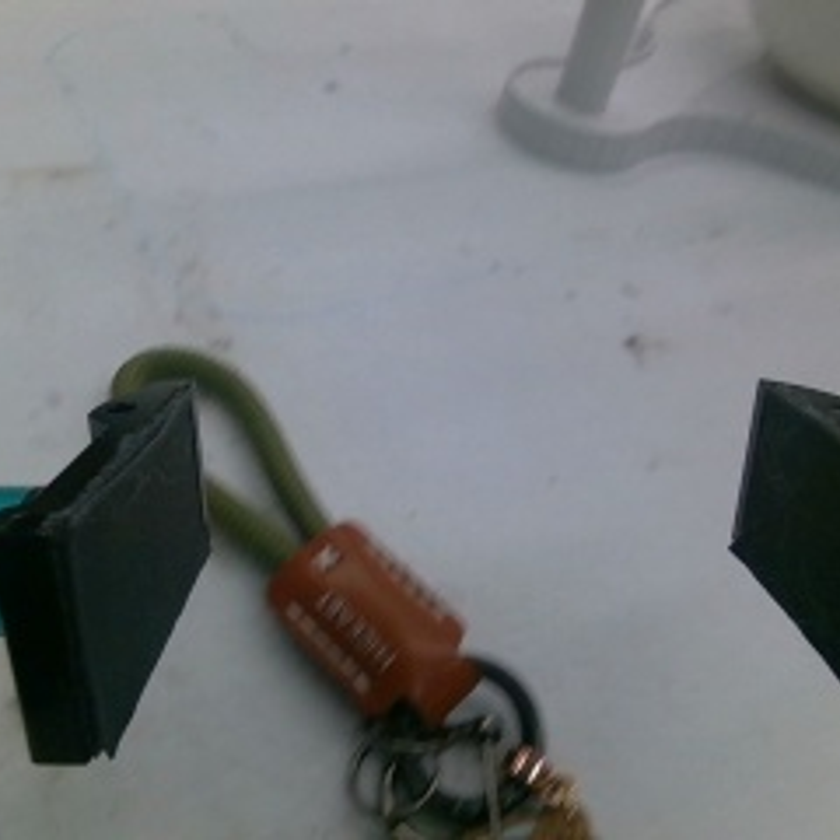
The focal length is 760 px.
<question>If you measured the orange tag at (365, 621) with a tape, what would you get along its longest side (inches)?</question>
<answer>1.5 in</answer>
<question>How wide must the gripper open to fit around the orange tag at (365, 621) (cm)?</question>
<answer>2.3 cm</answer>
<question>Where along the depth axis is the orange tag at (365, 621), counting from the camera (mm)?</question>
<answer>136 mm</answer>
